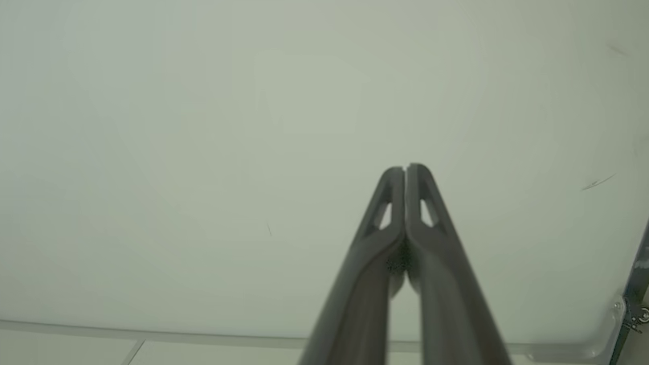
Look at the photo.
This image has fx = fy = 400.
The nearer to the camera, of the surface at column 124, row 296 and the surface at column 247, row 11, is the surface at column 247, row 11.
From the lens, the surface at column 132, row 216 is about 98.7 cm away.
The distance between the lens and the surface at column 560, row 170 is 73.6 cm.
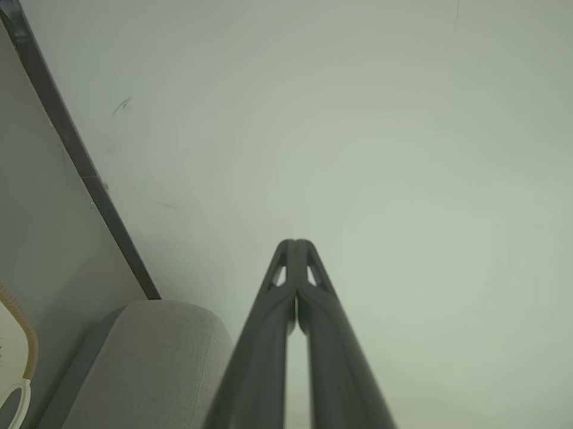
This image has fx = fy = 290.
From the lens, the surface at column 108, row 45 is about 50.4 cm away.
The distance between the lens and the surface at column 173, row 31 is 48.6 cm.
